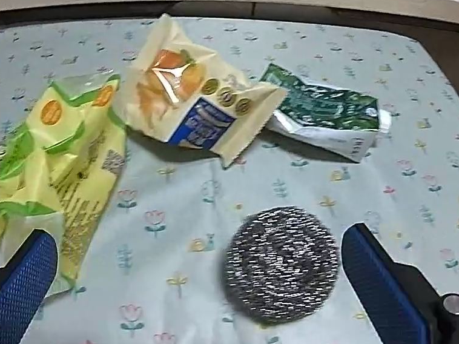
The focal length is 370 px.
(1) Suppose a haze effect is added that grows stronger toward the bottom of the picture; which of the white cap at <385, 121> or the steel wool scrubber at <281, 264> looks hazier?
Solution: the steel wool scrubber
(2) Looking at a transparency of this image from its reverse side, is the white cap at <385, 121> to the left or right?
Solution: left
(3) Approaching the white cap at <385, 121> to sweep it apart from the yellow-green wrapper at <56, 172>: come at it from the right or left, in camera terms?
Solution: left
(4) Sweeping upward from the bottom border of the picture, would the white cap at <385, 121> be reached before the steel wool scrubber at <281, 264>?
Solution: no
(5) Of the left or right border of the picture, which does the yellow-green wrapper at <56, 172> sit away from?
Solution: right
